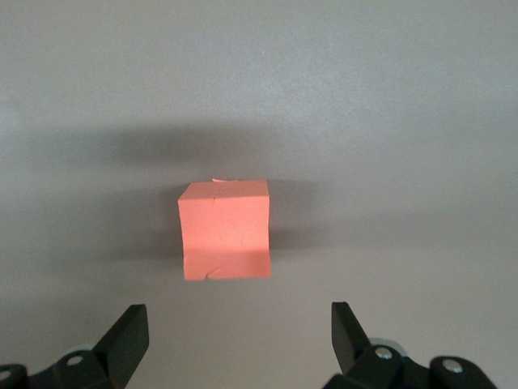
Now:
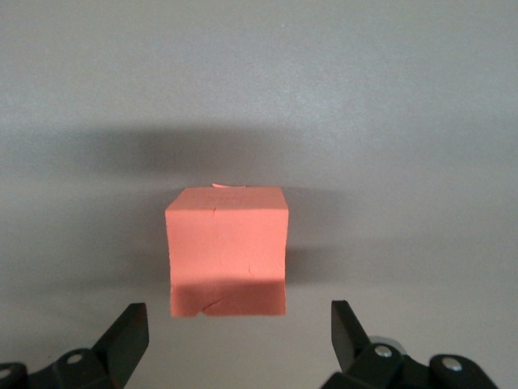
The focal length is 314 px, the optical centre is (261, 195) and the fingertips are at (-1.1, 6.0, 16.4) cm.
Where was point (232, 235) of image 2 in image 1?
[228, 217]
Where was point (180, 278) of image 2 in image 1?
[191, 250]
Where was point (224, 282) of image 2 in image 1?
[223, 252]
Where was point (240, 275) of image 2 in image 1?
[235, 247]
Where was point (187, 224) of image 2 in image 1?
[194, 210]
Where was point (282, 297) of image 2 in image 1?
[268, 263]
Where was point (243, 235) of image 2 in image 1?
[236, 217]
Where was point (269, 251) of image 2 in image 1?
[256, 228]
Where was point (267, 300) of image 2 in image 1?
[256, 265]
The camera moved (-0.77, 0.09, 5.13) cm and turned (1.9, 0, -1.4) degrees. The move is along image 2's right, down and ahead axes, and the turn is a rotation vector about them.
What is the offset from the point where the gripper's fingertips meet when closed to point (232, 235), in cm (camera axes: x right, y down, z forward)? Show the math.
In image 1: (228, 217)
Lens distortion: small
Without the rotation = (228, 217) rotated by (-1.9, 0, 1.4) degrees = (227, 227)
Disparity in y = 227 - 235 = -8 px, too small to triangulate
Depth by eye ≈ 16.0 cm
Right of the camera = (x - centre x) · depth / focal length = (232 - 261) · 16.0 / 314 = -1.5 cm
Down from the camera = (y - centre y) · depth / focal length = (235 - 195) · 16.0 / 314 = 2.0 cm
Offset = (right, down, depth) - fingertips = (-1.5, 2.0, 16.0) - (-1.1, 6.0, 16.4) = (-0.4, -4.0, -0.4) cm
Between the fingers? no
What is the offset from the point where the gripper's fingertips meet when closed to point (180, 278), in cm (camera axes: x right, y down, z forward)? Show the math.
In image 1: (191, 250)
Lens distortion: small
Without the rotation = (191, 250) rotated by (-1.9, 0, 1.4) degrees = (189, 259)
Disparity in y = 259 - 278 = -19 px
Pixels from centre = 259 - 195 = 64 px
Depth = (focal length · move down - pixels from centre · move ahead) / disparity = (314 · 0.09 - 64 · 5.13) / (-19) = (28.26 - 328.32) / (-19) = -300.06 / (-19) = 15.8 cm
Right of the camera = (x - centre x) · depth / focal length = (180 - 261) · 15.8 / 314 = -4.1 cm
Down from the camera = (y - centre y) · depth / focal length = (278 - 195) · 15.8 / 314 = 4.2 cm
Offset = (right, down, depth) - fingertips = (-4.1, 4.2, 15.8) - (-1.1, 6.0, 16.4) = (-3.0, -1.8, -0.6) cm
Between the fingers? no
